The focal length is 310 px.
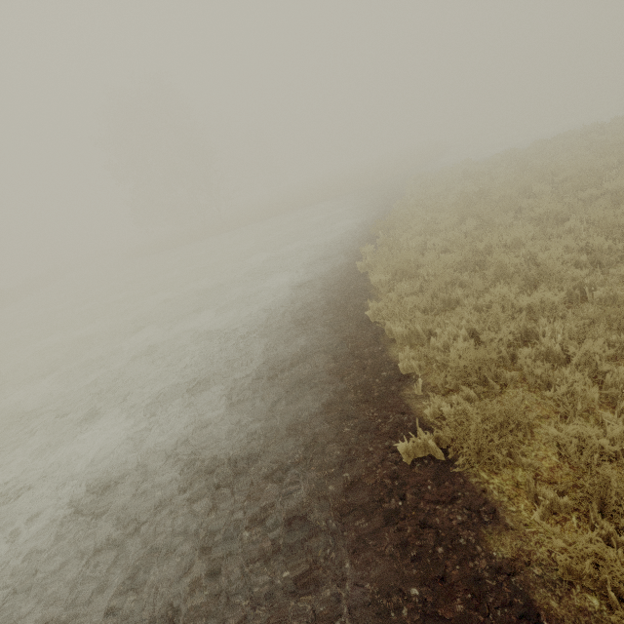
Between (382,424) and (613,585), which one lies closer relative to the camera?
(613,585)

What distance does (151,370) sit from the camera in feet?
26.6

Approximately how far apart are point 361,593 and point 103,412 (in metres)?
6.60

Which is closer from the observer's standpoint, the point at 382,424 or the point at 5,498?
the point at 382,424

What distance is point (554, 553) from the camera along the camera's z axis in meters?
2.48

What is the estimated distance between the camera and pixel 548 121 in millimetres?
30594

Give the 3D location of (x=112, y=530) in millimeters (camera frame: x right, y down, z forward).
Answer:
(-2604, 2858, 4074)

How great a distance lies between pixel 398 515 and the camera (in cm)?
310

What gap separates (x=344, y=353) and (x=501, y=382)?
8.48ft

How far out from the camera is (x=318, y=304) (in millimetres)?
8266

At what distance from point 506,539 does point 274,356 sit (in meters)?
4.79

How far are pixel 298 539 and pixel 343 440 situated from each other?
125 centimetres

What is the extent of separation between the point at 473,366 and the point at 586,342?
1341mm

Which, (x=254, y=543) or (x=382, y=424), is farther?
(x=382, y=424)

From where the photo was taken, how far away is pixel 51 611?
3404mm

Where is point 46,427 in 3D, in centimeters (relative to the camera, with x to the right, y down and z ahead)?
(-613, 267, 720)

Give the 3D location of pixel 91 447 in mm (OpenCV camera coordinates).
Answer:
(-4189, 2561, 5918)

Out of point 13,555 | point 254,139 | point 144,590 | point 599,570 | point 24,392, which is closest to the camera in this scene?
point 599,570

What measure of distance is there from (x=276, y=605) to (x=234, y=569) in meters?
0.61

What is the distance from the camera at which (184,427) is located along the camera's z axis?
550cm

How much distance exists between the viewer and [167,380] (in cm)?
729

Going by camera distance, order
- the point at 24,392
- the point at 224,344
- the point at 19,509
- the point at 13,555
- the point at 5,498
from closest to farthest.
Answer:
1. the point at 13,555
2. the point at 19,509
3. the point at 5,498
4. the point at 224,344
5. the point at 24,392
